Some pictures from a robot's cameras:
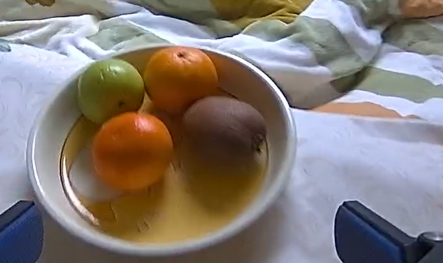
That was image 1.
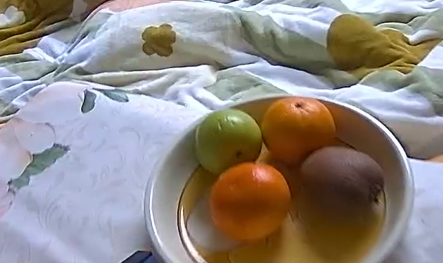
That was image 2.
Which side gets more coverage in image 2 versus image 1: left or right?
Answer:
left
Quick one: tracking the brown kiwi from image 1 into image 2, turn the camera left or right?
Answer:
right
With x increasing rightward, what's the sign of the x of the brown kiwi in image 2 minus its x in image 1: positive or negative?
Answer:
positive
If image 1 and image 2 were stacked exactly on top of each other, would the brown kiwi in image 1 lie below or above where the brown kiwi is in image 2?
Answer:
above
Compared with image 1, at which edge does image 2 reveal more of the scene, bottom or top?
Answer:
top
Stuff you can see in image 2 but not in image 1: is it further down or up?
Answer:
up
